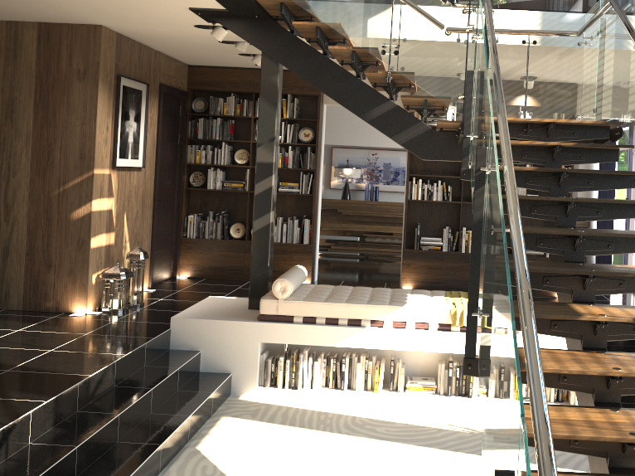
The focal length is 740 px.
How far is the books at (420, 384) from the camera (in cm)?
657.1
